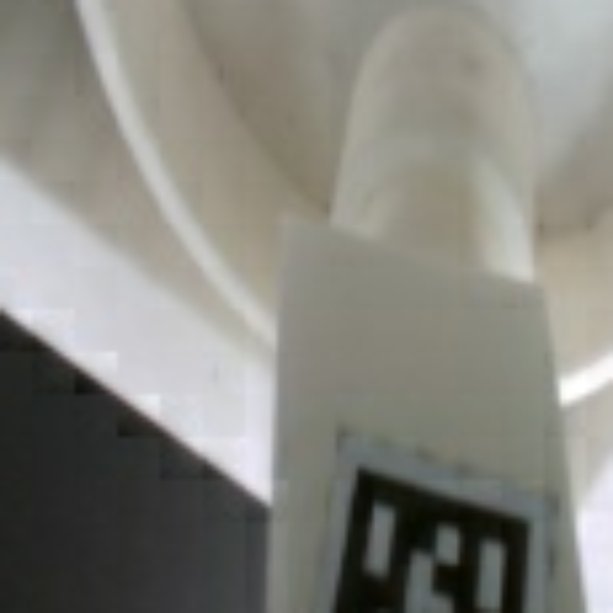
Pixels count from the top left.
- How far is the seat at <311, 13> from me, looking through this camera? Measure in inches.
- 5.5 inches
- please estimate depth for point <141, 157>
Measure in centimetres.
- 13.1 centimetres
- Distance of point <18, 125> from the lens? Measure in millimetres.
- 139 millimetres
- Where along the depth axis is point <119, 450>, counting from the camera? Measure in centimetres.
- 21.4 centimetres
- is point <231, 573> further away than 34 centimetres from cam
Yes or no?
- No
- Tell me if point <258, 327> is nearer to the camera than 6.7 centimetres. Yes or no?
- No
